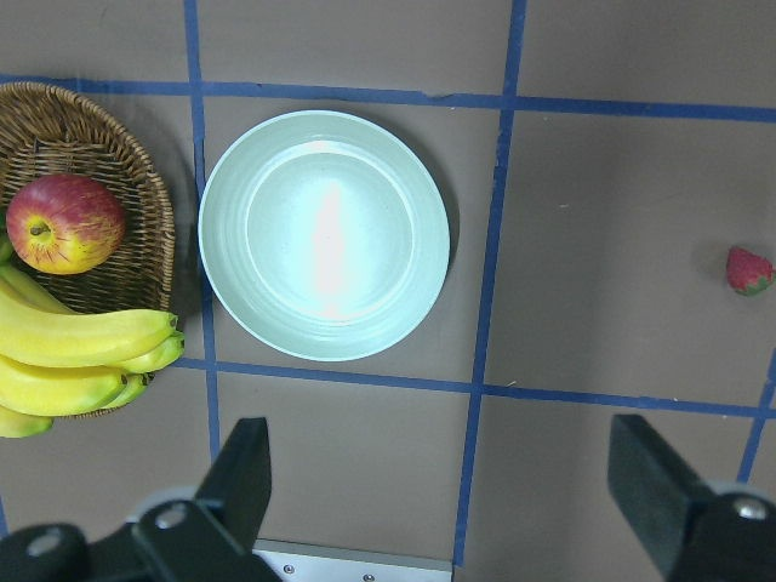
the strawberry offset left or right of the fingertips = 10 inches right
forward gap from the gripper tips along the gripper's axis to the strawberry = 11 inches
